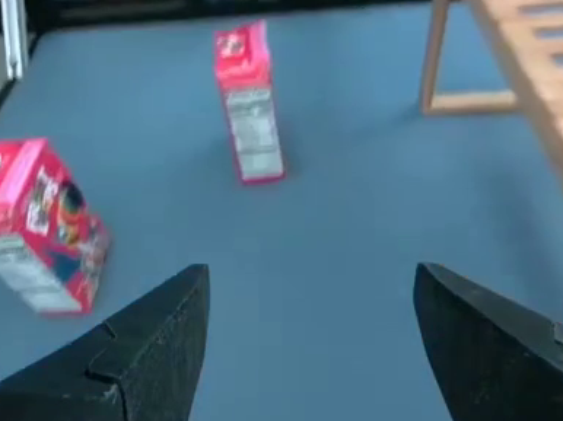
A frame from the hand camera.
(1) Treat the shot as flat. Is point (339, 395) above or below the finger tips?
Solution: below
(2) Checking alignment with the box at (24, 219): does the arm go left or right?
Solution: left
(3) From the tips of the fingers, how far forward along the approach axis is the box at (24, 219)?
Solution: roughly 175 millimetres
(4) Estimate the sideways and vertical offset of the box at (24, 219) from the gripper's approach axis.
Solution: left by 168 millimetres, then down by 53 millimetres
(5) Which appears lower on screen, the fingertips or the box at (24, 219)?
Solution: the fingertips
